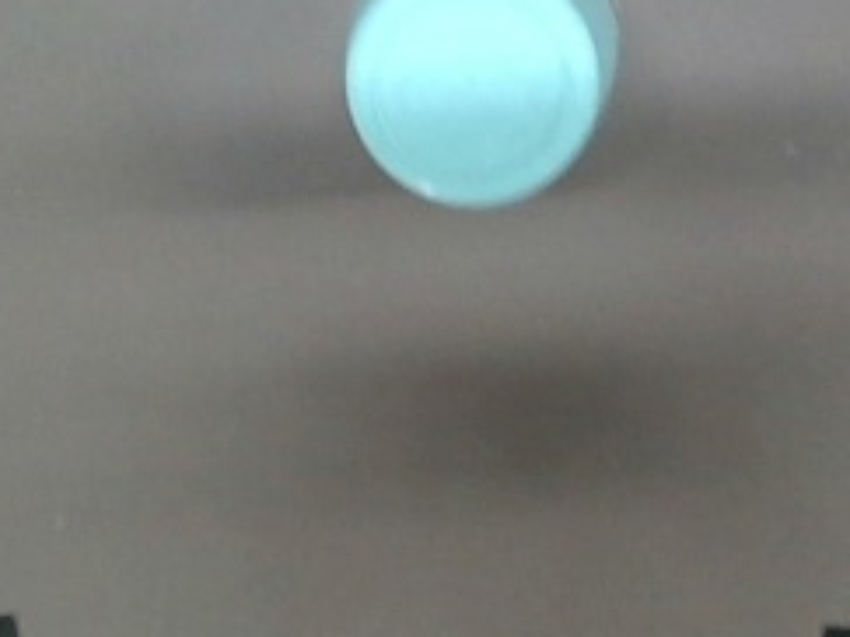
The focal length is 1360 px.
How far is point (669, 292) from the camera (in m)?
0.393
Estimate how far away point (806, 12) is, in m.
0.378
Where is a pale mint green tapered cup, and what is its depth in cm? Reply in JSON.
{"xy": [480, 64], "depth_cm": 29.9}
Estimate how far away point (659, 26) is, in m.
0.379
